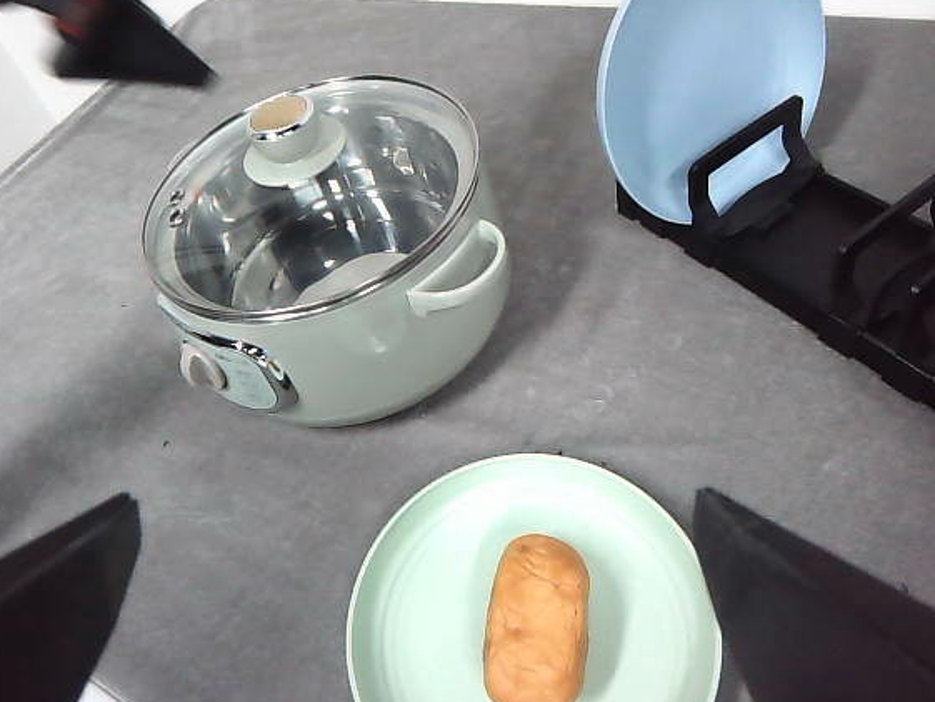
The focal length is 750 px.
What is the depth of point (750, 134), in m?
0.54
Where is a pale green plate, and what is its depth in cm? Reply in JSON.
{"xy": [422, 587], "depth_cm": 45.2}
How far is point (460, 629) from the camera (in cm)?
43.3
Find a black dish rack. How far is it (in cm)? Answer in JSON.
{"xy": [840, 257], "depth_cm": 45.9}
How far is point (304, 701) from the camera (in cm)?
43.7
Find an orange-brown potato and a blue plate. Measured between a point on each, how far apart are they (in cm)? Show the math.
Orange-brown potato: pixel (537, 612), depth ≈ 38.2 cm
Blue plate: pixel (714, 40), depth ≈ 54.4 cm
Gap across the image ≈ 38.3 cm
Depth gap = 54.4 - 38.2 = 16.2 cm
Total distance = √(gap across the image² + depth gap²) = √(38.3² + 16.2²) = 41.6 cm
